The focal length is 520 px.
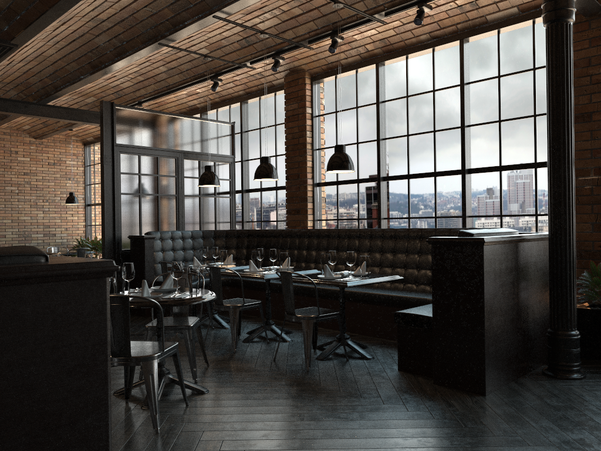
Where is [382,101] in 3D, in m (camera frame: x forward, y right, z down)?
(7.04, 1.12, -1.68)

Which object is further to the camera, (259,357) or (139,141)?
(139,141)

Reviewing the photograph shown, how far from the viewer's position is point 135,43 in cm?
644

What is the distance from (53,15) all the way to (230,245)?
13.1 feet

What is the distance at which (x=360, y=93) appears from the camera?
7324 mm

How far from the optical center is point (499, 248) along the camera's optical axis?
397 centimetres

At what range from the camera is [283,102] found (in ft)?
27.7

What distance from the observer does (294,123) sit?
7.97 metres

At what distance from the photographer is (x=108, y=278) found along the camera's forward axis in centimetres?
180

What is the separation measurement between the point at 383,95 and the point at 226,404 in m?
4.81

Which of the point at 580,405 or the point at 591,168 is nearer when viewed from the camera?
the point at 580,405

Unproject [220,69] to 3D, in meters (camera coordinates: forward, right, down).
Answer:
(7.44, -1.15, -2.23)

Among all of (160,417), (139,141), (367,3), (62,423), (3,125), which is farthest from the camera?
(3,125)

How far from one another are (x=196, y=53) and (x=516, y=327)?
4.86 m

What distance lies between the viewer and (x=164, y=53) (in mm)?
7277

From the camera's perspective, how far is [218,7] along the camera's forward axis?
5.34 m

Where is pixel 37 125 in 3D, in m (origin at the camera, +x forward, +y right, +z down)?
(12.01, -6.06, -2.30)

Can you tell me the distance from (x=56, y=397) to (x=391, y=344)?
4226 millimetres

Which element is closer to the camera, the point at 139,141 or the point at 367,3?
the point at 367,3

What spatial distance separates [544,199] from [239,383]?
374 cm

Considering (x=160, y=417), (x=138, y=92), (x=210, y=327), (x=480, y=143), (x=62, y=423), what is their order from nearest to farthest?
(x=62, y=423) → (x=160, y=417) → (x=480, y=143) → (x=210, y=327) → (x=138, y=92)

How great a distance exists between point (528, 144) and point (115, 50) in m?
5.19

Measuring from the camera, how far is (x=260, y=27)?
6316 millimetres
